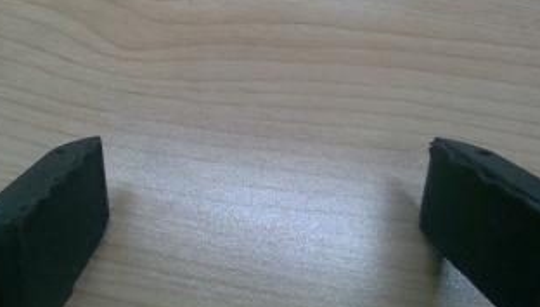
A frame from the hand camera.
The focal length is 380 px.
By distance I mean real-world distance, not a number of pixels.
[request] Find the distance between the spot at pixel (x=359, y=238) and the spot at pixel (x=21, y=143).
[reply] 102 mm
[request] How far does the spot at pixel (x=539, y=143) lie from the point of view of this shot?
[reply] 124 mm
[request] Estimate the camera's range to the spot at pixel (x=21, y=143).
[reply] 106 mm
